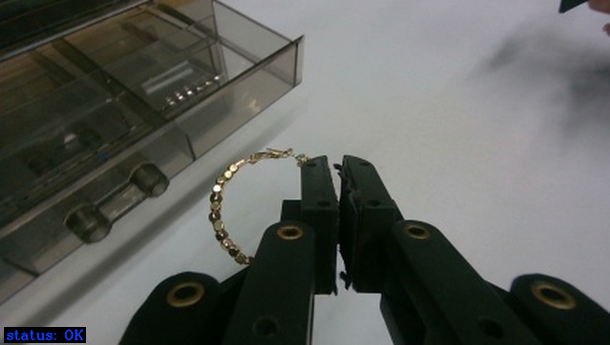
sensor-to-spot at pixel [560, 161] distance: 245 mm
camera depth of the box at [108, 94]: 163 mm
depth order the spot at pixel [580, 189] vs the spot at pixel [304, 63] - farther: the spot at pixel [304, 63]
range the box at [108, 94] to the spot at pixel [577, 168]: 327 mm
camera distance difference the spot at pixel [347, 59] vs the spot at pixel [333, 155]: 76 mm
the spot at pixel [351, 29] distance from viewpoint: 353 mm
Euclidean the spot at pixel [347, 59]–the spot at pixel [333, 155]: 129 mm
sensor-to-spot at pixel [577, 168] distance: 241 mm
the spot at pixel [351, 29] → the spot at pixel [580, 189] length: 262 mm
